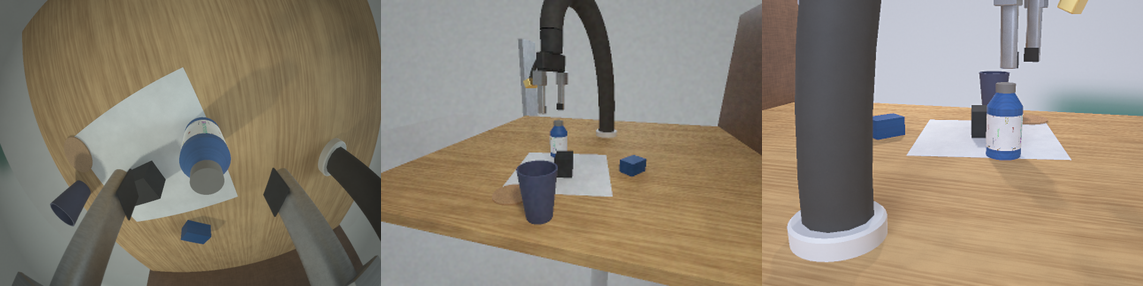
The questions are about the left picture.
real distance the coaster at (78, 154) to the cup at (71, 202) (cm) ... 11
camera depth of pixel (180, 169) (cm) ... 26
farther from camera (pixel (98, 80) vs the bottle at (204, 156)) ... pixel (98, 80)
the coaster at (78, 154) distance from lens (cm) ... 25
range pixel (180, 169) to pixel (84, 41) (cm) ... 29
